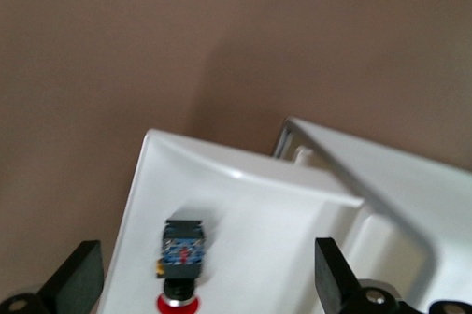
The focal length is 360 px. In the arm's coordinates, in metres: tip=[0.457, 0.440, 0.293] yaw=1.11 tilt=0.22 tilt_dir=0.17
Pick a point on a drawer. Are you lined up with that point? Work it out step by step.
Drawer: at (240, 173)
Going straight down, the gripper lands at: (197, 155)
Offset right in the picture ≈ 0.029 m
Offset up in the picture ≈ -0.009 m
Picture right, in the arm's axes = (cos(yaw), sin(yaw)) = (cos(1.11), sin(1.11)) = (0.445, 0.896)
Picture up, in the arm's axes = (-sin(yaw), cos(yaw)) = (-0.896, 0.445)
Move = offset right × picture right + offset up × picture up = 0.029 × (0.445, 0.896) + (-0.009) × (-0.896, 0.445) = (0.021, 0.022) m
Goal = tip + move = (0.457, 0.440) + (0.021, 0.022) = (0.478, 0.462) m
Distance to move = √(0.021² + 0.022²) = 0.030 m
Lined up (within 0.02 m)? 0.030 ≥ 0.02, so no
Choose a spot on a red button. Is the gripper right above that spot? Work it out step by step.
Red button: at (180, 262)
Going straight down, the gripper lands at: (197, 155)
Offset right in the picture ≈ -0.017 m
Offset up in the picture ≈ -0.093 m
Picture right, in the arm's axes = (cos(yaw), sin(yaw)) = (cos(1.11), sin(1.11)) = (0.445, 0.896)
Picture up, in the arm's axes = (-sin(yaw), cos(yaw)) = (-0.896, 0.445)
Move = offset right × picture right + offset up × picture up = -0.017 × (0.445, 0.896) + (-0.093) × (-0.896, 0.445) = (0.076, -0.057) m
Goal = tip + move = (0.457, 0.440) + (0.076, -0.057) = (0.533, 0.383) m
Distance to move = √(0.076² + (-0.057)²) = 0.095 m
Lined up (within 0.02 m)? 0.095 ≥ 0.02, so no
